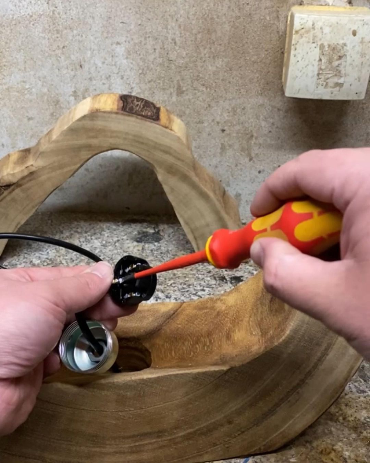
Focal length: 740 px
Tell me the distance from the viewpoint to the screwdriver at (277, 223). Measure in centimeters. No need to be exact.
roughly 43 cm
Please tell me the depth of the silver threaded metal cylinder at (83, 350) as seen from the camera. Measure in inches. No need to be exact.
roughly 22 in
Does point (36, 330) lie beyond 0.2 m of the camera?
yep
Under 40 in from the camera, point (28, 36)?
yep
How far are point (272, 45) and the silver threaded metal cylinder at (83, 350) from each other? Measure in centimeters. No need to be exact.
roughly 40 cm
